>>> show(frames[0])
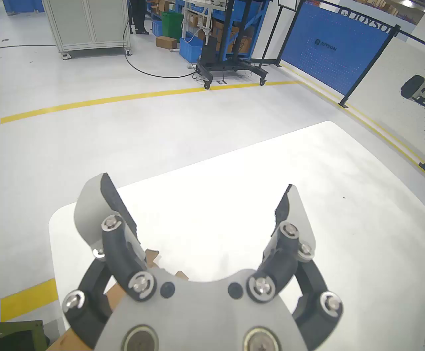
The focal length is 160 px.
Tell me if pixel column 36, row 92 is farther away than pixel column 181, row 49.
No

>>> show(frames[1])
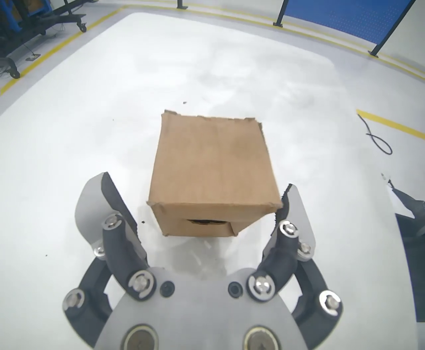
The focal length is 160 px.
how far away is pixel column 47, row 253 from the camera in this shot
0.14 metres

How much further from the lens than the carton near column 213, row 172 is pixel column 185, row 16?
1.96 metres

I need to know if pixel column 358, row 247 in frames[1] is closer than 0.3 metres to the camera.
Yes

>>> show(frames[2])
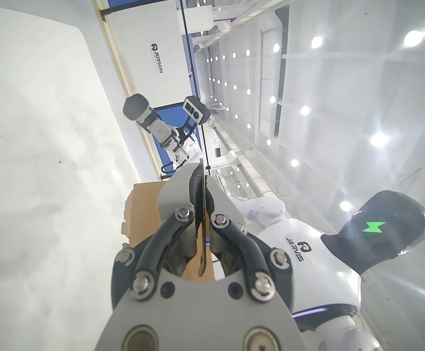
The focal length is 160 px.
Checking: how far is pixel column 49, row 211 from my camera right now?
0.26 metres

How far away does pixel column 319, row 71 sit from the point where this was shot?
3.53 metres

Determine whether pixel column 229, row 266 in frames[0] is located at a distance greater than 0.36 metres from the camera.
No

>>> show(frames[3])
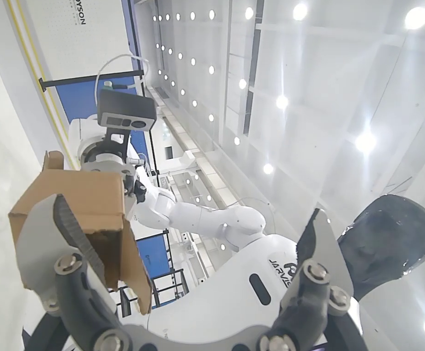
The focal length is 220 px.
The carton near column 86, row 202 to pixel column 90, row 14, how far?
2.98 metres

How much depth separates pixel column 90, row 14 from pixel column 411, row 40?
0.80 metres

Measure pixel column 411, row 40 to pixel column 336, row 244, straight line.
4.44 metres

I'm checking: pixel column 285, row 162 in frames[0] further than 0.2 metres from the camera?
Yes

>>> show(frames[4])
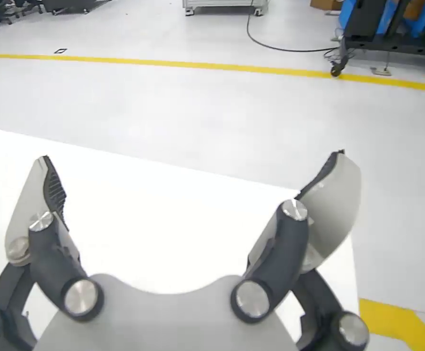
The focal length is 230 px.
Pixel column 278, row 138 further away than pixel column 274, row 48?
No

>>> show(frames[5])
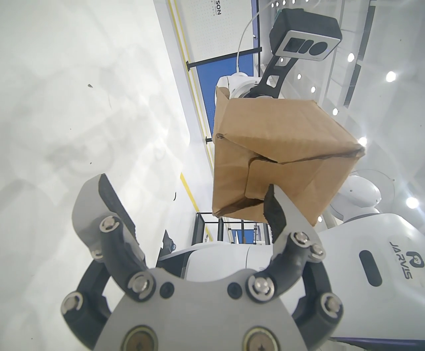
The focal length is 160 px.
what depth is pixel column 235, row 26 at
2.14 metres

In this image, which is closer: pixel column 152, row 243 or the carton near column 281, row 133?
The carton near column 281, row 133

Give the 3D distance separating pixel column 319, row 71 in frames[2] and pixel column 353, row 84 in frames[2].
0.88 metres

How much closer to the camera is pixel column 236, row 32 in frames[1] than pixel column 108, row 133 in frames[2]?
0.10 metres

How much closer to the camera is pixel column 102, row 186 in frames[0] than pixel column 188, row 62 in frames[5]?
2.44 metres

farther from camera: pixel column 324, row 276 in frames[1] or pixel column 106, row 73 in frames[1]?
Pixel column 106, row 73 in frames[1]

